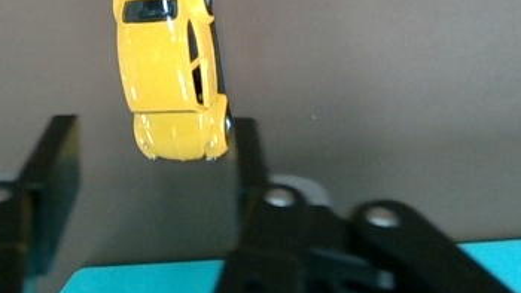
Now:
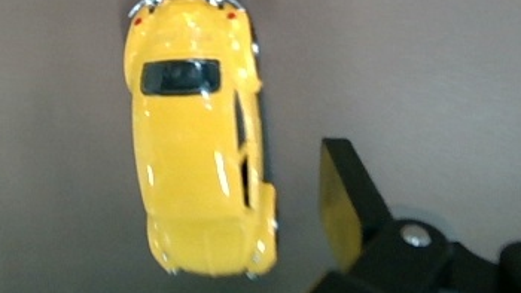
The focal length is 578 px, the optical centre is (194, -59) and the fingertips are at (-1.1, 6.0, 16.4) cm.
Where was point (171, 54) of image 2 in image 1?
out of view
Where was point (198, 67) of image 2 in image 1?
[164, 3]
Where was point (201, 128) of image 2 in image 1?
[165, 45]
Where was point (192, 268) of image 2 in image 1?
[167, 155]
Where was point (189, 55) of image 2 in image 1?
out of view
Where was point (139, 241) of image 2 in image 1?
[130, 138]
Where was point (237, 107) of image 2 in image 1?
[189, 31]
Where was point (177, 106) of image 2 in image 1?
[148, 30]
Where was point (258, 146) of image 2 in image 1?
[209, 62]
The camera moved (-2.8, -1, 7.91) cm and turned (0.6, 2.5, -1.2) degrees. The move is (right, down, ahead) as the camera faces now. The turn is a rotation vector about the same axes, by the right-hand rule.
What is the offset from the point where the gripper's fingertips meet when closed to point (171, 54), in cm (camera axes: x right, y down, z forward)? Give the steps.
In image 1: out of view, so can't triangulate
Depth ≈ 18.2 cm
Right of the camera = (x - centre x) · depth / focal length = (171 - 194) · 18.2 / 578 = -0.7 cm
Down from the camera = (y - centre y) · depth / focal length = (54 - (-59)) · 18.2 / 578 = 3.6 cm
From the fingertips = (right, down, depth) - fingertips = (-0.7, 3.6, 18.2) - (-1.1, 6.0, 16.4) = (0.4, -2.4, 1.8) cm
If I closed now, would that point be between the fingertips? no
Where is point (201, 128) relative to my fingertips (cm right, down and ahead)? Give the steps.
In image 1: (165, 45)
Lens distortion: small
Corrected for the turn = (165, 45) rotated by (-0.6, -2.5, 1.2) degrees = (137, 51)
Disparity in y = 51 - 128 = -77 px
Pixels from centre = 51 - (-59) = 110 px
Depth = (focal length · move down - pixels from centre · move ahead) / disparity = (578 · (-1) - 110 · 7.91) / (-77) = (-578 - 870.1) / (-77) = -1448.1 / (-77) = 18.8 cm
Right of the camera = (x - centre x) · depth / focal length = (201 - 194) · 18.8 / 578 = 0.2 cm
Down from the camera = (y - centre y) · depth / focal length = (128 - (-59)) · 18.8 / 578 = 6.1 cm
From the fingertips = (right, down, depth) - fingertips = (0.2, 6.1, 18.8) - (-1.1, 6.0, 16.4) = (1.3, 0.1, 2.4) cm
If I closed now, would that point be between the fingertips? no
